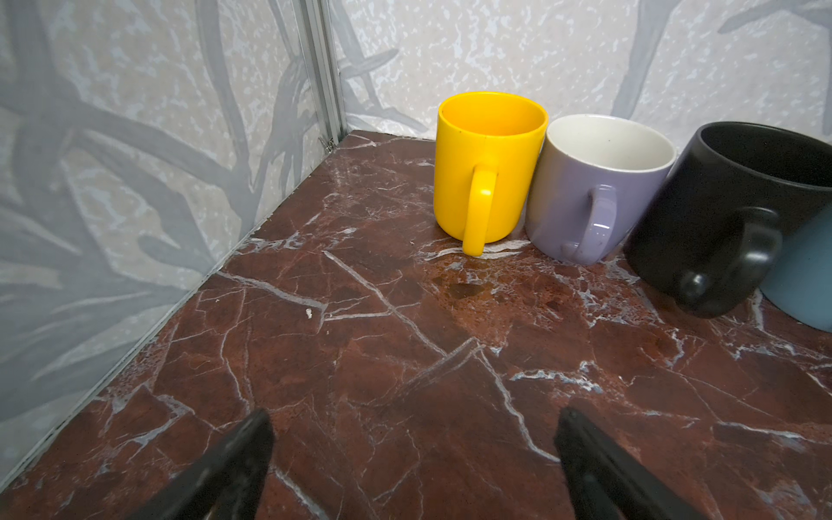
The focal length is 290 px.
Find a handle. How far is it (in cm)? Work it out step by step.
Position in the image: (483, 181)
Edges: (470, 255), (486, 167)
Span in the image = √((486 - 470)² + (255 - 167)²) = 89 px
Actual span ≈ 5.8 cm
Distance from the camera = focal length × actual span / span in the image = 290 × 5.8 / 89 = 18.9 cm
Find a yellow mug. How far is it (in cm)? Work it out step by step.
Position in the image: (492, 125)
Edges: (482, 252), (495, 92)
Span in the image = √((495 - 482)² + (252 - 92)²) = 161 px
Actual span ≈ 13.2 cm
Distance from the camera = focal length × actual span / span in the image = 290 × 13.2 / 161 = 23.8 cm
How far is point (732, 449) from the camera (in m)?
0.159
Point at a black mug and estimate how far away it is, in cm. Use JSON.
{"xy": [749, 183], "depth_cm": 16.4}
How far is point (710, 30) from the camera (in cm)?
29.8
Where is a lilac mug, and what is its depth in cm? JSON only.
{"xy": [582, 174], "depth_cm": 19.4}
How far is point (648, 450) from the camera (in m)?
0.159
